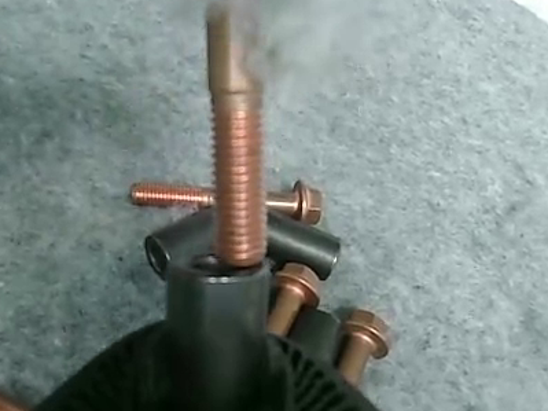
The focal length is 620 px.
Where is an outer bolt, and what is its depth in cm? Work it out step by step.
Position in the image: (297, 283)
Edge pixels: (290, 328), (301, 265)
Size in pixels = sqrt((301 - 290)**2 + (328 - 265)**2) = 64 px
Real size ~ 2.2 cm
Depth = focal length * real size / size in pixels = 620 * 2.2 / 64 = 21.3 cm
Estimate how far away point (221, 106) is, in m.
0.106
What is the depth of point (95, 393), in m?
0.097
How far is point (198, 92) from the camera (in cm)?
28.0
